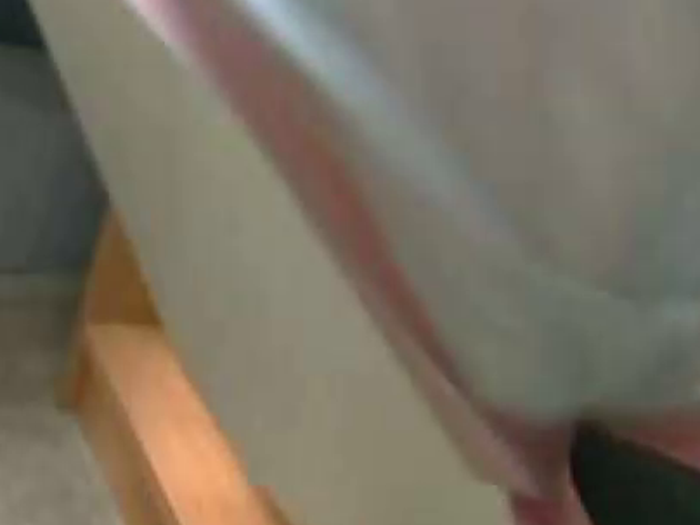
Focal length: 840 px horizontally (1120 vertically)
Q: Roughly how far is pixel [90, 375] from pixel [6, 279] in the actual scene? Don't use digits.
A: one hundred forty-three millimetres
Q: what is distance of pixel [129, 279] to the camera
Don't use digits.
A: six hundred forty-nine millimetres
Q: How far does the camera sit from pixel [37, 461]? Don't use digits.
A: six hundred four millimetres
